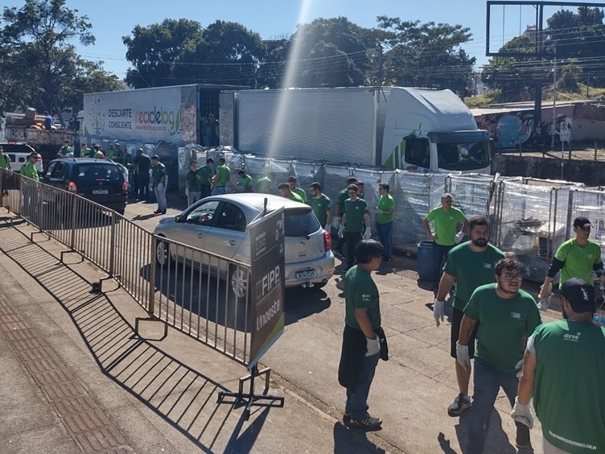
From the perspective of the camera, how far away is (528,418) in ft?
15.0

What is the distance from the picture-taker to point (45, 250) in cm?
1276

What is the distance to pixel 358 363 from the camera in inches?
236

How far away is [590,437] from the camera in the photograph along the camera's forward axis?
3.93 metres

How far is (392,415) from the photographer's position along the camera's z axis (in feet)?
21.3

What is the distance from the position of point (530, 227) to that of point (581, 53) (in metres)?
55.0

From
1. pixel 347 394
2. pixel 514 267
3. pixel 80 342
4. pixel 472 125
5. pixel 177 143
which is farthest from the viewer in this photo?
pixel 177 143

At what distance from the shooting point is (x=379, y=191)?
14.5 meters

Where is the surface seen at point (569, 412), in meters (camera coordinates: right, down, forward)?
(1.55, 1.08, 3.98)

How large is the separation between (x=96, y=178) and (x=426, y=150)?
8.74m

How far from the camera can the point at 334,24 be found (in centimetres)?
6135

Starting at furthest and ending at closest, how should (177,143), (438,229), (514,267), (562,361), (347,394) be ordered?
(177,143)
(438,229)
(347,394)
(514,267)
(562,361)

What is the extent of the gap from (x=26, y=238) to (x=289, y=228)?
6504 mm

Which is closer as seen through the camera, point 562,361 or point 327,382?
point 562,361

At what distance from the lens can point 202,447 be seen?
220 inches

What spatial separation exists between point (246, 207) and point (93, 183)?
863 cm

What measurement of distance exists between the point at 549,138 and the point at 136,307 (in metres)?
35.5

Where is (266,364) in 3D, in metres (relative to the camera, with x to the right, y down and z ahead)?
(-0.41, 1.57, 7.78)

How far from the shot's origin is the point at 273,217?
6.68 meters

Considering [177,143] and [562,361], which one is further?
[177,143]

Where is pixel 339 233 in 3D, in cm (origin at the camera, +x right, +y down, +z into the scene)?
(69, 13, 1260)

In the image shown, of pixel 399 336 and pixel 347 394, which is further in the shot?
pixel 399 336

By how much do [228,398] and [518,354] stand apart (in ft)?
9.14
